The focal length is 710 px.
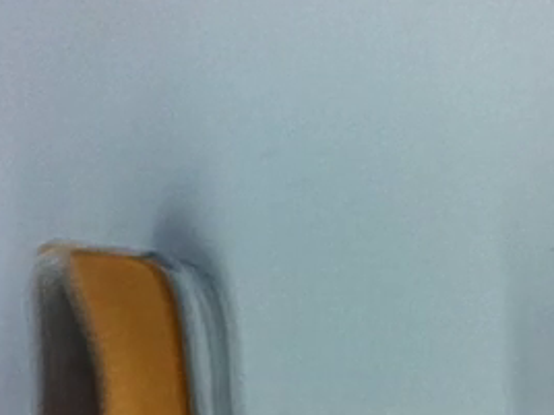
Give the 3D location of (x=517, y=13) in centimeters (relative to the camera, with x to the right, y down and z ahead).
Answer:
(8.8, -7.5, 25.1)

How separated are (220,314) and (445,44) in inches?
5.66

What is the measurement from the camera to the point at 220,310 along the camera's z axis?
300 mm

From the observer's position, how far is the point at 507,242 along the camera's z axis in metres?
0.230

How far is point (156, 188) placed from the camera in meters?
0.348

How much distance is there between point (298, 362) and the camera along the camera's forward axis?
27.0 cm

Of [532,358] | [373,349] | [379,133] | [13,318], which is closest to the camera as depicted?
[532,358]

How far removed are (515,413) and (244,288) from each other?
5.00 inches

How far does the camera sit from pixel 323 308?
26.9 centimetres

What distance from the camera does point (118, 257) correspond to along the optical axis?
0.905 feet

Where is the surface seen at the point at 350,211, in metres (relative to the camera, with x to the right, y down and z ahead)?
(0.028, 0.002, 0.273)

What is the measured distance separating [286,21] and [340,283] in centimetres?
12.9

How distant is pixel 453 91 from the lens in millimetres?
259

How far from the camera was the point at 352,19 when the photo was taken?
0.299 meters

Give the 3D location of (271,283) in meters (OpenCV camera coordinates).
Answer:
(-0.002, 0.031, 0.287)

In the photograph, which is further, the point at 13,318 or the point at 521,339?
the point at 13,318

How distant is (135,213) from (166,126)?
4.6 cm

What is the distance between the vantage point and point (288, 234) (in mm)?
289

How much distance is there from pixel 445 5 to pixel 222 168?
0.121 metres

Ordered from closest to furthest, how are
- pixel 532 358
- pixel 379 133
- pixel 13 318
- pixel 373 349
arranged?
1. pixel 532 358
2. pixel 373 349
3. pixel 379 133
4. pixel 13 318

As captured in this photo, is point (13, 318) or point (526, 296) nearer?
point (526, 296)

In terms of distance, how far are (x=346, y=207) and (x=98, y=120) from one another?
182mm

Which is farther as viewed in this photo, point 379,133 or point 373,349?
point 379,133
